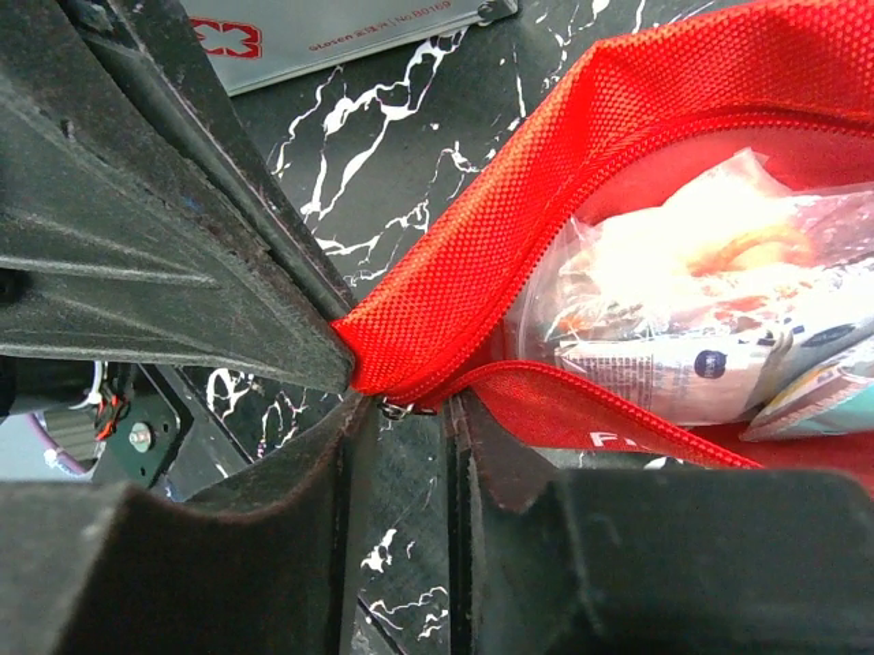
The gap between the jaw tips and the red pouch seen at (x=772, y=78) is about 10.8 centimeters.
